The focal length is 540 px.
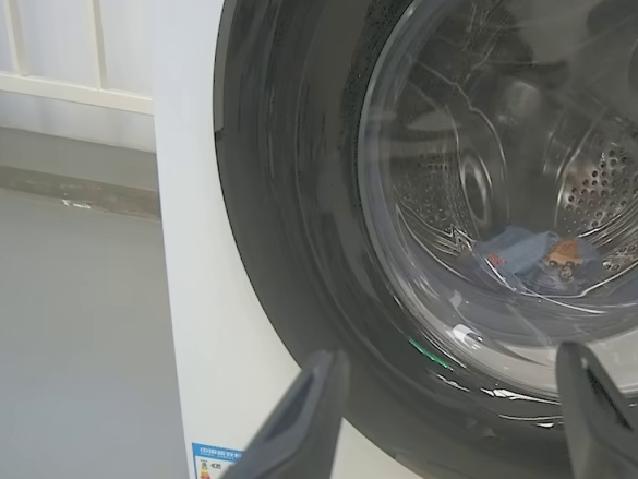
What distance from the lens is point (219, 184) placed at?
425mm

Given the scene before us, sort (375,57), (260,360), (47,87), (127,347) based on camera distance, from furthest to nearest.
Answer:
(47,87) → (127,347) → (260,360) → (375,57)

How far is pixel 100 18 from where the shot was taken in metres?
1.10

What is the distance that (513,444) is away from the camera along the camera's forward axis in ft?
1.22

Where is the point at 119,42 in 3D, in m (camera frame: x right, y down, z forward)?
(-0.357, -0.364, 1.116)

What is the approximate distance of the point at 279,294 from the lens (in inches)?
16.30

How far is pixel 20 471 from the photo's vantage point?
2.259 feet

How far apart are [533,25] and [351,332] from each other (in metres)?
0.26

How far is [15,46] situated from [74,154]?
0.22m

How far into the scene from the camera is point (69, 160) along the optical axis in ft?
4.12

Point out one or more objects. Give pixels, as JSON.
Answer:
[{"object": "clothes", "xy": [540, 258]}]

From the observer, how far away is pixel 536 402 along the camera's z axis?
37.8 cm

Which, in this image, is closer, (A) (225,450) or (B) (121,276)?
(A) (225,450)

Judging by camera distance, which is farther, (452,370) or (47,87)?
(47,87)

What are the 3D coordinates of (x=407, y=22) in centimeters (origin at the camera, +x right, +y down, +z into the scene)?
(5.6, -14.1, 34.7)

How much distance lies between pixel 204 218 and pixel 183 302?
0.08m

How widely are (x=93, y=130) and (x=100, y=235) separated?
0.746ft

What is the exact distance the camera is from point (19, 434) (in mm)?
744
